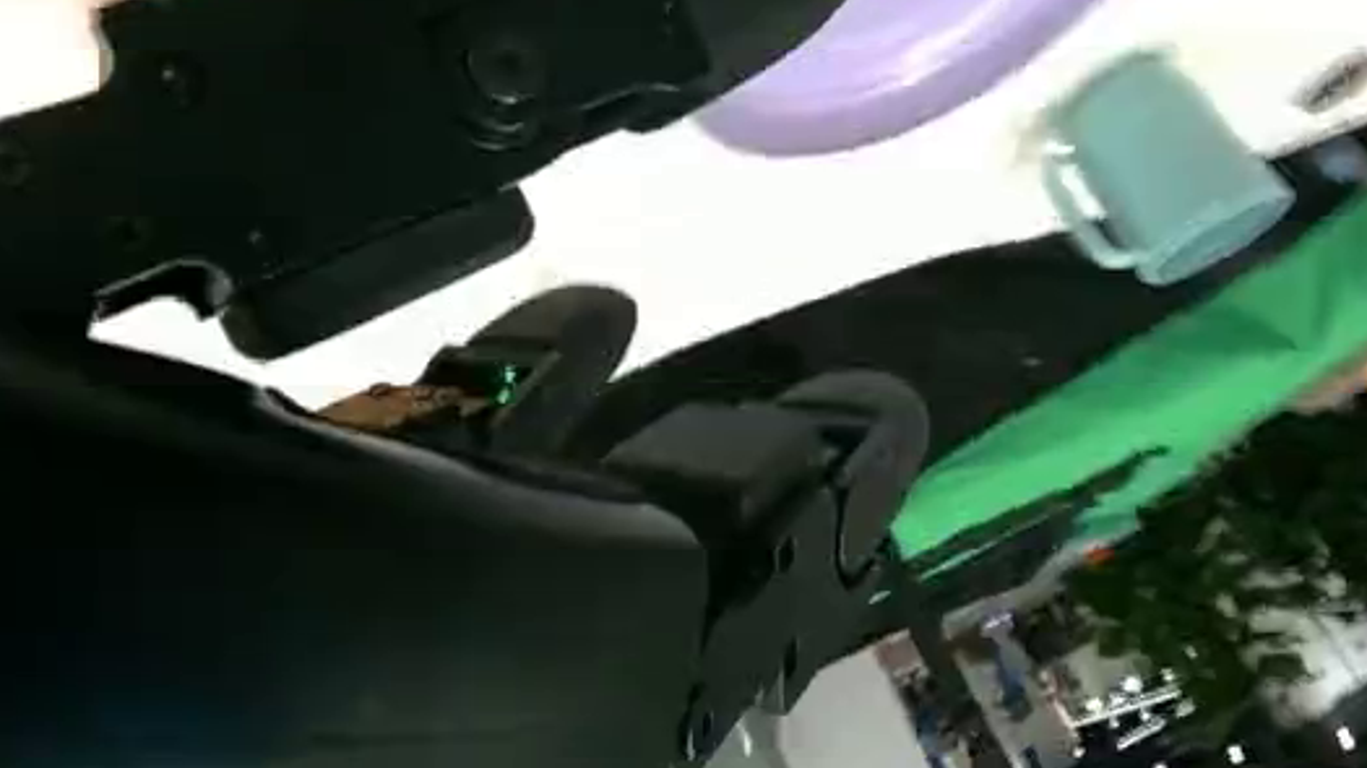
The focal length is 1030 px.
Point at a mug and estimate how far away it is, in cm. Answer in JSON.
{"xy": [1183, 193], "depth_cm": 49.8}
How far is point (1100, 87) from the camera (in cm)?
52.3
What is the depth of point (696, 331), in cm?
59.0
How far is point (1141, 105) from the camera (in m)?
0.51
